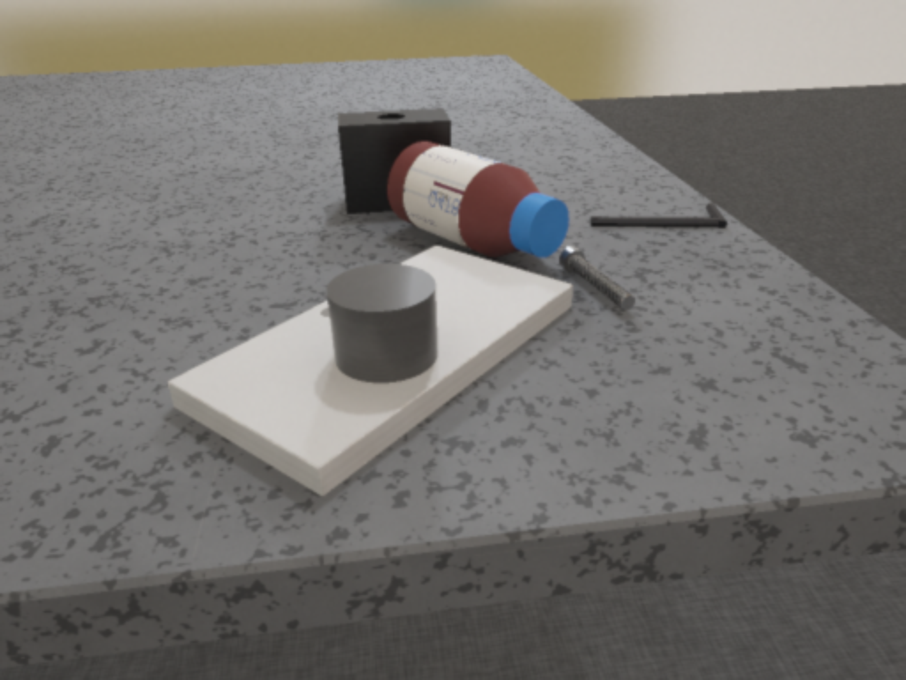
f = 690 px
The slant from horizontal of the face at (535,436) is 0 degrees.
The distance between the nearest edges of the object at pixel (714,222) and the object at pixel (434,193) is 0.047 m.
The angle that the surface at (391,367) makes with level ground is 90 degrees.
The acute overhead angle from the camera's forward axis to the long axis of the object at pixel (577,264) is 20 degrees.
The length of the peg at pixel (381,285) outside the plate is 0.030 m.
